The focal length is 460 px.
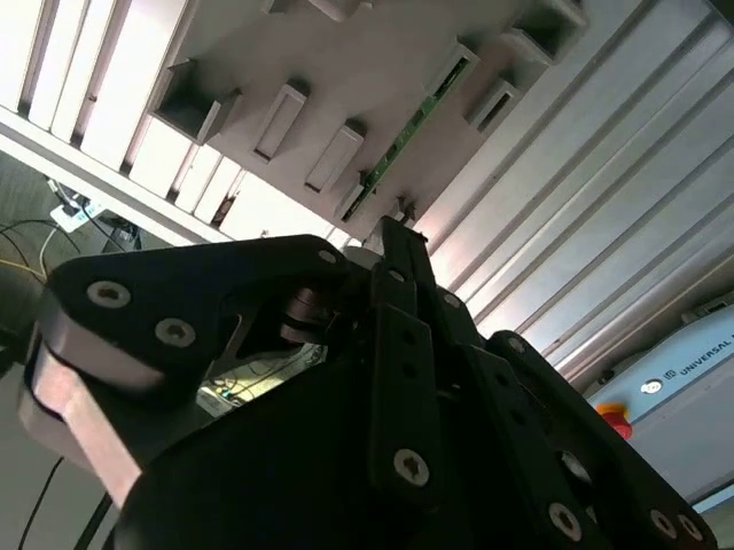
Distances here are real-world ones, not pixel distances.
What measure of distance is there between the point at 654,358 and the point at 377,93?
31.7 cm

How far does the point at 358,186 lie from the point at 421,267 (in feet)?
0.63

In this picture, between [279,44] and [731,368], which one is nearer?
[279,44]

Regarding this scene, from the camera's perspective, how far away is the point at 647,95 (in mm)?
309

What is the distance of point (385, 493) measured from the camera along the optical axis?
62 mm

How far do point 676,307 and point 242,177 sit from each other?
0.39 m

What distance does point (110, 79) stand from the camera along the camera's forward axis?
321 mm

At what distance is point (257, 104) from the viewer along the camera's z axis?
0.32 meters

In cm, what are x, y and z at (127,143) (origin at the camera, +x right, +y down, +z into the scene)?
(-18.1, -9.8, 34.4)

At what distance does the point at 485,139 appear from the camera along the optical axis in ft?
1.06

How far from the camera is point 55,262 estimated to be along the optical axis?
4.476 ft

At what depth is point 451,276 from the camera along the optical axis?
1.290 feet

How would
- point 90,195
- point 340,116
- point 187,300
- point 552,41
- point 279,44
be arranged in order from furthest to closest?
1. point 90,195
2. point 340,116
3. point 279,44
4. point 552,41
5. point 187,300

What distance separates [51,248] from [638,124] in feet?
4.99

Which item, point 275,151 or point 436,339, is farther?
point 275,151

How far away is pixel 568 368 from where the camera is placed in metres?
0.44

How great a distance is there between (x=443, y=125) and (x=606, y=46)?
0.12 metres

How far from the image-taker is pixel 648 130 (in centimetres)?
32.1

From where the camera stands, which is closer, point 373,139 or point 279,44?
point 279,44

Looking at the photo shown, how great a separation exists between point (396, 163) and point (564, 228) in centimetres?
14.8

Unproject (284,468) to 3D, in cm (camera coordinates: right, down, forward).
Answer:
(-1.2, 2.8, 6.5)

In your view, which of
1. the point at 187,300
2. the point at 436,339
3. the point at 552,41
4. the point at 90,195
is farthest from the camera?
the point at 90,195

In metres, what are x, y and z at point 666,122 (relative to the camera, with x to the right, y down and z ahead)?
(0.213, -0.106, 0.318)
